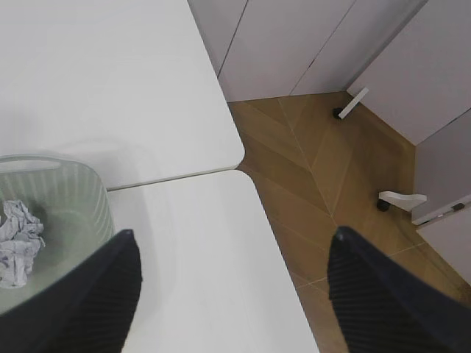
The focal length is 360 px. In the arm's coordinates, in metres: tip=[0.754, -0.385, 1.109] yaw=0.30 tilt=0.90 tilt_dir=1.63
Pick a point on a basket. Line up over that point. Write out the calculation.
Basket: pixel (67, 212)
Where the gripper would land: (145, 304)
Error right in the picture: about -0.096 m
Error up in the picture: about 0.101 m
Picture right, in the arm's axes = (cos(yaw), sin(yaw)) = (cos(0.30), sin(0.30)) = (0.955, 0.296)
Picture up, in the arm's axes = (-sin(yaw), cos(yaw)) = (-0.296, 0.955)
Move = error right * picture right + error up * picture up = -0.096 * (0.955, 0.296) + 0.101 * (-0.296, 0.955) = (-0.122, 0.068) m
Goal = tip + move = (0.754, -0.385) + (-0.122, 0.068) = (0.632, -0.317) m
Distance to move = sqrt((-0.122)^2 + 0.068^2) = 0.140 m
Lined up to begin with (within 0.02 m)? 0.140 >= 0.02, so no
